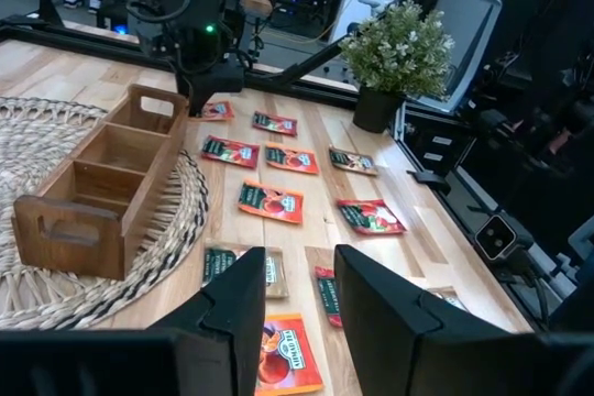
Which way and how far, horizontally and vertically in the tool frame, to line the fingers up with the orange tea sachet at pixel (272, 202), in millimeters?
To line the gripper up with the orange tea sachet at pixel (272, 202) in its own frame, it should move 9 mm to the left and 89 mm down.
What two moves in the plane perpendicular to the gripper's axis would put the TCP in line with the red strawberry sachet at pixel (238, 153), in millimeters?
The sideways and vertical offset from the gripper's axis to the red strawberry sachet at pixel (238, 153) is 56 mm to the left and 50 mm down.
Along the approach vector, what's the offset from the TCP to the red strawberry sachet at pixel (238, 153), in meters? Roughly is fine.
It's 0.39 m.
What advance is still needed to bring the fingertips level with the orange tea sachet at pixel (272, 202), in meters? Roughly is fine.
0.30 m more.
